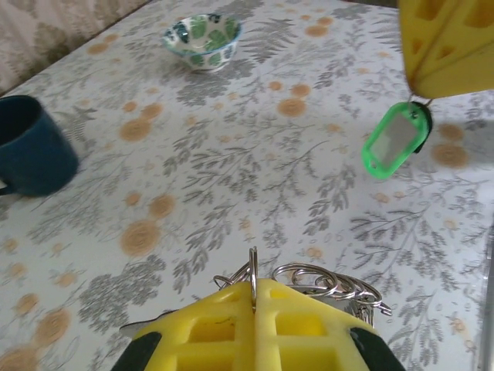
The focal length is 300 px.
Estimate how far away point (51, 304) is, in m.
0.279
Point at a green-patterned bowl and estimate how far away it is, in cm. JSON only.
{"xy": [202, 39], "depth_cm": 50.7}
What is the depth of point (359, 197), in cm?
32.2
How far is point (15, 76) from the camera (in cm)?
51.5
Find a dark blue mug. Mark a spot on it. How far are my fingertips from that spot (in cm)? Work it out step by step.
Where the fingertips would meet: pixel (255, 296), depth ≈ 9.4 cm
Dark blue mug: pixel (31, 154), depth ≈ 31.2 cm
Forward = object depth - fingertip depth = 31.2 - 9.4 = 21.8 cm
Right of the fingertips ≈ -23.1 cm
Down from the fingertips ≈ -6.7 cm
Total distance = √(forward² + right² + down²) = √(21.8² + (-23.1)² + (-6.7)²) = 32.5 cm
